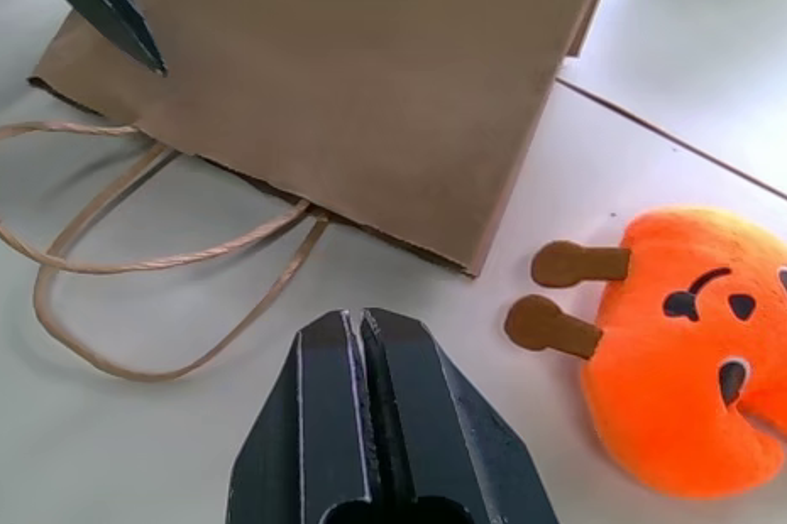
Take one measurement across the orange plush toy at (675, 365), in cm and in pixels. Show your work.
Actual size ≈ 8.8 cm
Edge pixels: (631, 221), (716, 496)
Size in the image = √((716 - 631)² + (496 - 221)²) = 288 px
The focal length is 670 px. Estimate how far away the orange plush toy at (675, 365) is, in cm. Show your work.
Depth = focal length × actual size / size in the image = 670 × 8.8 / 288 = 20.5 cm
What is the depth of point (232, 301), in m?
0.238
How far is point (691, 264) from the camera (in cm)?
20.0
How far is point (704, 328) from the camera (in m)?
0.188
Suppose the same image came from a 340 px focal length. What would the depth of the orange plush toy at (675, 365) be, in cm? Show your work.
Depth = focal length × actual size / size in the image = 340 × 8.8 / 288 = 10.4 cm
